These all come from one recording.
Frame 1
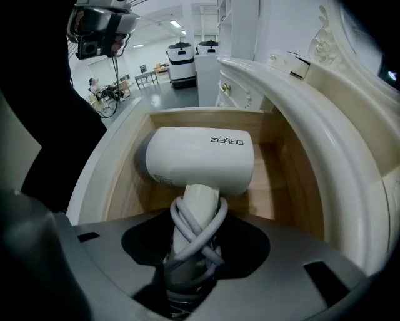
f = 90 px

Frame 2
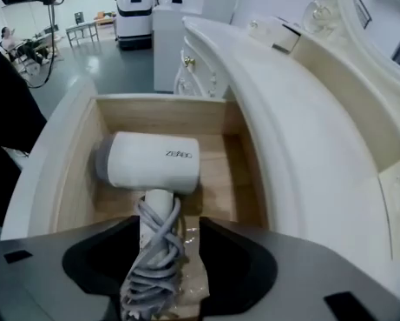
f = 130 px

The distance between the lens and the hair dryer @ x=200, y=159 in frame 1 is 8.9 cm.
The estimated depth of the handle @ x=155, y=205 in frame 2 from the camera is 13.4 cm.
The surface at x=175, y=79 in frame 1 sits 158.5 cm from the camera.
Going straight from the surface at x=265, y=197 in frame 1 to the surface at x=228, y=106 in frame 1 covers 32.2 cm.
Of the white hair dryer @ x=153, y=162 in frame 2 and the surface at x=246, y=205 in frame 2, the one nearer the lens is the white hair dryer @ x=153, y=162 in frame 2.
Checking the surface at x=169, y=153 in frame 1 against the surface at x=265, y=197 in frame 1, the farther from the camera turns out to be the surface at x=265, y=197 in frame 1.
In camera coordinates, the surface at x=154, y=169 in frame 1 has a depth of 9.6 cm.
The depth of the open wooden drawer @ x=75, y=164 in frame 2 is 10.3 cm.
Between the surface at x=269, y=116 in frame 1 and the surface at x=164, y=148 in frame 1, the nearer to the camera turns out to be the surface at x=164, y=148 in frame 1.
